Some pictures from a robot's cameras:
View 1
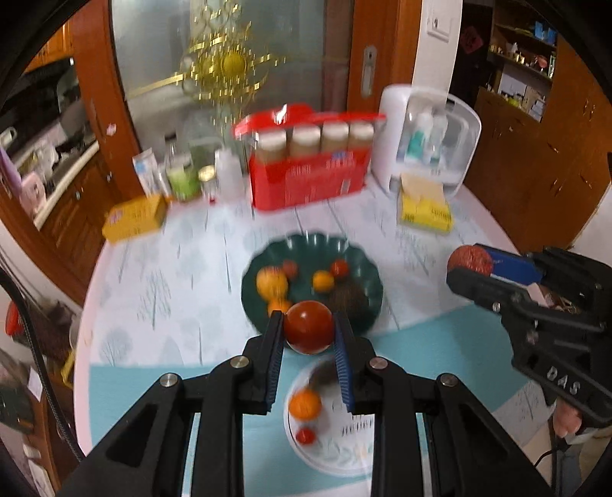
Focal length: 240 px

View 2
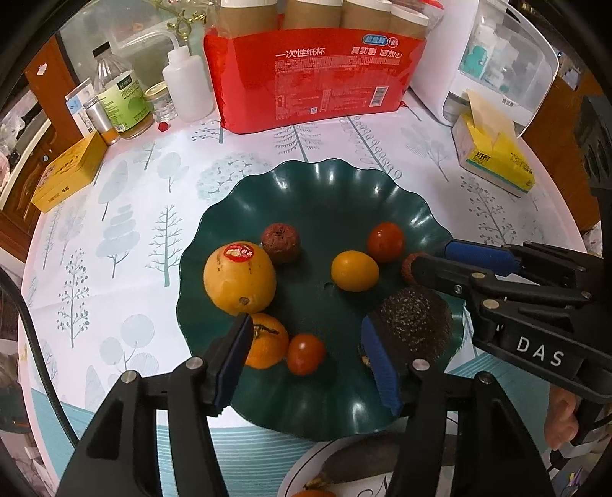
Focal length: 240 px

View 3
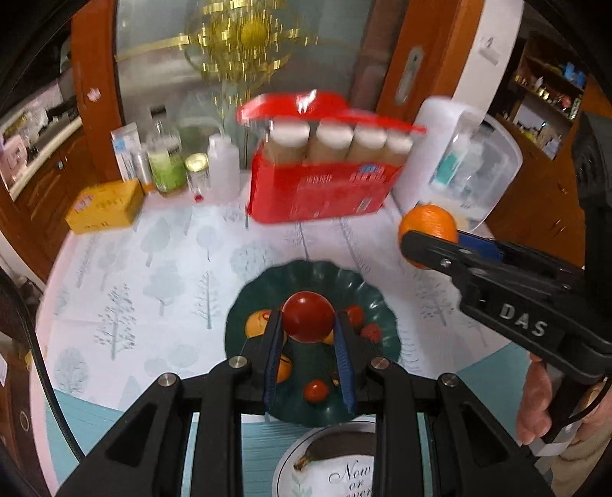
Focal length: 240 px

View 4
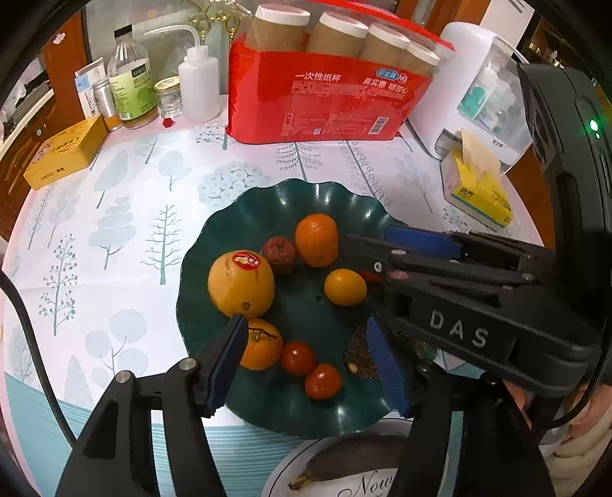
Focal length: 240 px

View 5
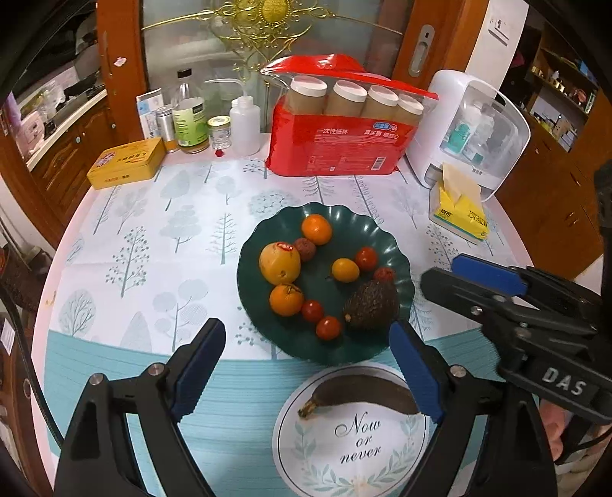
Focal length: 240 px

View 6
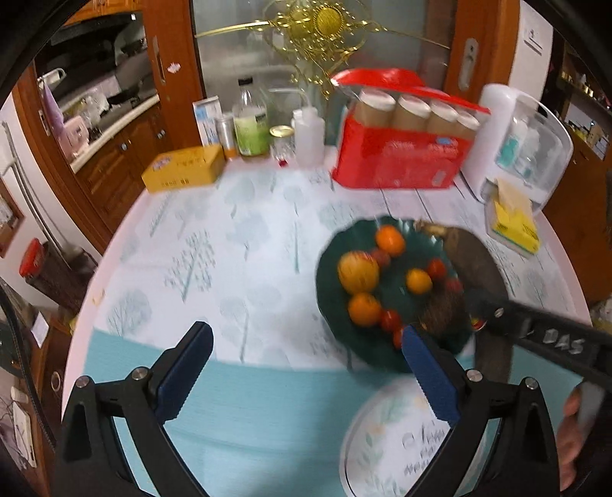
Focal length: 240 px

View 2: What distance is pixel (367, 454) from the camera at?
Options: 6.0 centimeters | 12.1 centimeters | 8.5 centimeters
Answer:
12.1 centimeters
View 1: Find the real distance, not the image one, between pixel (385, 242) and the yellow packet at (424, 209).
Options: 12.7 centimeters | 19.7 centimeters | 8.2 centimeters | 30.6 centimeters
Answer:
12.7 centimeters
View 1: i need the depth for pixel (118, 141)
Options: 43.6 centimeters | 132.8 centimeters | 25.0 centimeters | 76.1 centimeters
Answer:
43.6 centimeters
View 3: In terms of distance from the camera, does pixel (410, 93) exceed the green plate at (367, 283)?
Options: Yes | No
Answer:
Yes
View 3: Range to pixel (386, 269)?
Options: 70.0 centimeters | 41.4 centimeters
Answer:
41.4 centimeters
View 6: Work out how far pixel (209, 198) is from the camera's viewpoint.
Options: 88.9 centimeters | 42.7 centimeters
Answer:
42.7 centimeters
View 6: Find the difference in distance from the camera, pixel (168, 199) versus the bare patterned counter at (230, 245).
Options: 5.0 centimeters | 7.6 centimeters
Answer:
7.6 centimeters
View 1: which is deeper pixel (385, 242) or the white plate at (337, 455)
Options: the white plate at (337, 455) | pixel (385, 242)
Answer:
pixel (385, 242)
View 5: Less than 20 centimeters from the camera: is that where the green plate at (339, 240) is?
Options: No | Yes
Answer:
No
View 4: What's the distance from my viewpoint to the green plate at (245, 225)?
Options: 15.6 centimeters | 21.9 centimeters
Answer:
21.9 centimeters
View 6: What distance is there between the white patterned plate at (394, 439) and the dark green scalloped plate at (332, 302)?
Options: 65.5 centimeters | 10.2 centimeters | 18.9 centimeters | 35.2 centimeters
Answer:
18.9 centimeters
